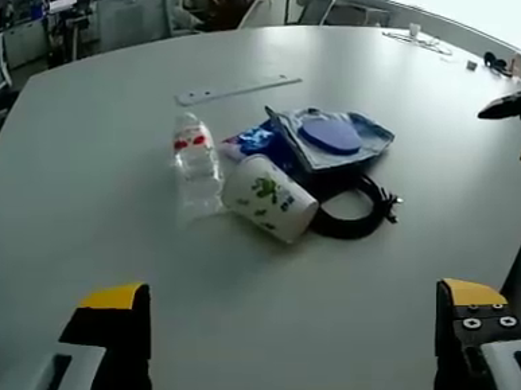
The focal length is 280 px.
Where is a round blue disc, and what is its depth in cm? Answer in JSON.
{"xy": [334, 136], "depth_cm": 40.3}
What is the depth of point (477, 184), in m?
0.41
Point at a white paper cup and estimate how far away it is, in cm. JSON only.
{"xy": [260, 191], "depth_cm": 27.2}
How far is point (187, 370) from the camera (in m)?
0.17
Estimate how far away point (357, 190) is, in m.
0.37
